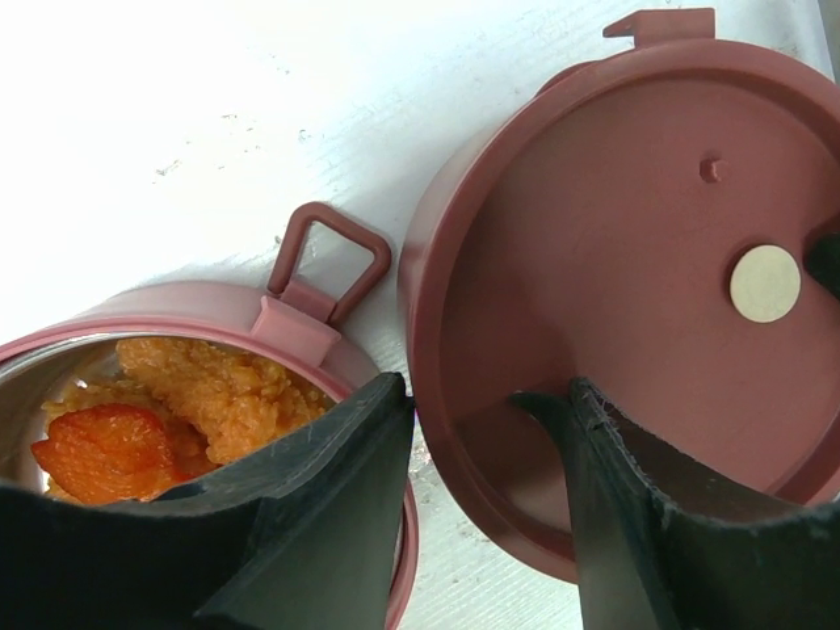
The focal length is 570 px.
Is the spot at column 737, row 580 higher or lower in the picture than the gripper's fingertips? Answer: lower
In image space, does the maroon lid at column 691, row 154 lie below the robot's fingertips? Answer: no
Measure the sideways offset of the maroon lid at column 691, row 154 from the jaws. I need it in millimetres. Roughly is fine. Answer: 52 to the right
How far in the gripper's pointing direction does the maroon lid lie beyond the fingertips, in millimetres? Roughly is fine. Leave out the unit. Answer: 43
